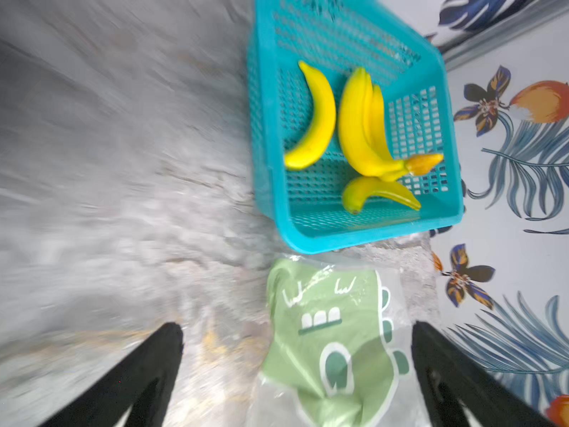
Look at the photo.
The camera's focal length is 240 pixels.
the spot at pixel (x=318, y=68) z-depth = 34 cm
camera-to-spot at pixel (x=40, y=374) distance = 18 cm
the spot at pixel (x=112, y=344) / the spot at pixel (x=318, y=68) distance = 37 cm
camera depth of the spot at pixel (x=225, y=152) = 26 cm
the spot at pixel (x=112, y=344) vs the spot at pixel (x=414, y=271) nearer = the spot at pixel (x=112, y=344)
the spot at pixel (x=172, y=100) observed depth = 24 cm
